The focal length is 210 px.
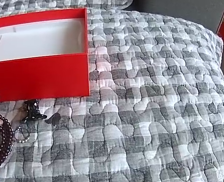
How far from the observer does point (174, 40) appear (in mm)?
308

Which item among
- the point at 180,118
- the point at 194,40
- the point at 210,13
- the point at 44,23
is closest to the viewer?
the point at 180,118

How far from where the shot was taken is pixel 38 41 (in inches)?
9.06

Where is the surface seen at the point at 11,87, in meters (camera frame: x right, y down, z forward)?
(-0.103, -0.007, 0.201)

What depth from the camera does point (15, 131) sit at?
7.51 inches

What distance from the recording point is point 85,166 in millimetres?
172

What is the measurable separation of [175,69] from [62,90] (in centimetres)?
14.5

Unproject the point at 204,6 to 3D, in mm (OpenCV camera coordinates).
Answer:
(189, -180, 384)

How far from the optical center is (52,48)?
0.721 ft

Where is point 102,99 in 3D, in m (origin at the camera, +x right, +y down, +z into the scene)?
(-0.009, 0.009, 0.224)

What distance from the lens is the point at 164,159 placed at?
18.3cm

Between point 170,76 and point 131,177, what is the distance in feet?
0.460

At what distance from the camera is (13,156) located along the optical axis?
174 millimetres

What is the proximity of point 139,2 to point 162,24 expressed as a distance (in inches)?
4.41

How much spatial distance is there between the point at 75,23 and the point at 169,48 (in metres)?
0.135

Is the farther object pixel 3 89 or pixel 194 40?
pixel 194 40

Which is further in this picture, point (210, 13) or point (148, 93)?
point (210, 13)

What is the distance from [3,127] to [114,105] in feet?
0.381

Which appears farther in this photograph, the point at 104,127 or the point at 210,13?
the point at 210,13

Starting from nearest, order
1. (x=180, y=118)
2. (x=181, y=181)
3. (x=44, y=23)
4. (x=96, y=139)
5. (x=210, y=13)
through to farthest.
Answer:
(x=181, y=181), (x=96, y=139), (x=180, y=118), (x=44, y=23), (x=210, y=13)

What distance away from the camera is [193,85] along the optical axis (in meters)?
0.251

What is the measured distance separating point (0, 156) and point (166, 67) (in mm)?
216

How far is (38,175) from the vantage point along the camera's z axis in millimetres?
164
